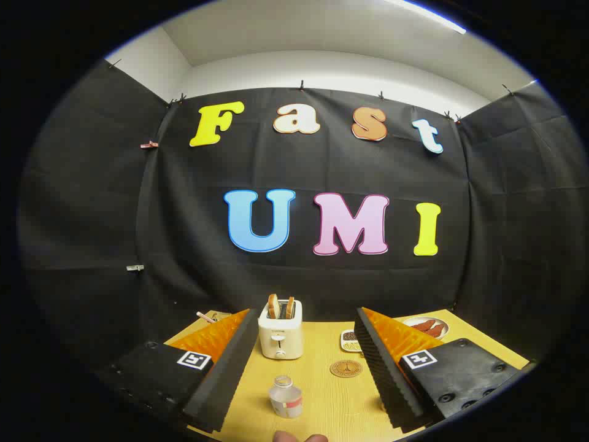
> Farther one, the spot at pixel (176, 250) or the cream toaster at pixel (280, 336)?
spot at pixel (176, 250)
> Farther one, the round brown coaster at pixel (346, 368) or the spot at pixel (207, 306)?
spot at pixel (207, 306)
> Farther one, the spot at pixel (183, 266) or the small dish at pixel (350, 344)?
spot at pixel (183, 266)
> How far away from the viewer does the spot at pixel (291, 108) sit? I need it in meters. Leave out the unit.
0.896
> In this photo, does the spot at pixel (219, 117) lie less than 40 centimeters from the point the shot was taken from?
No
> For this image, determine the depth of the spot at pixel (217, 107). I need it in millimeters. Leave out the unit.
892
